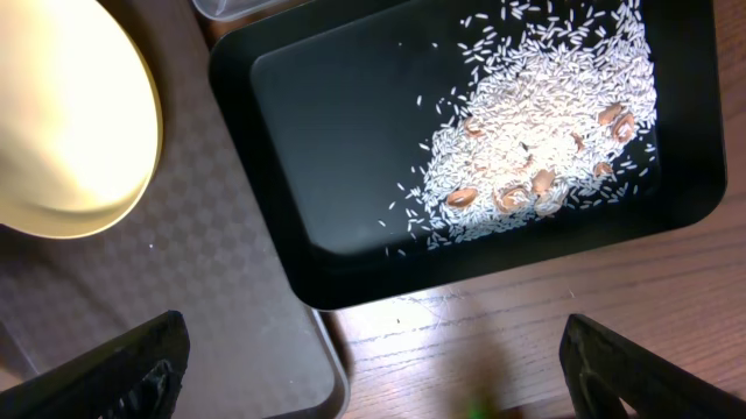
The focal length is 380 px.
Along the tool axis, the black tray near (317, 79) sits beyond the tool tip by 8 inches.
In the plane perpendicular to the gripper's axis, the tool must move to align with the black tray by 1 inch left and 2 inches up.
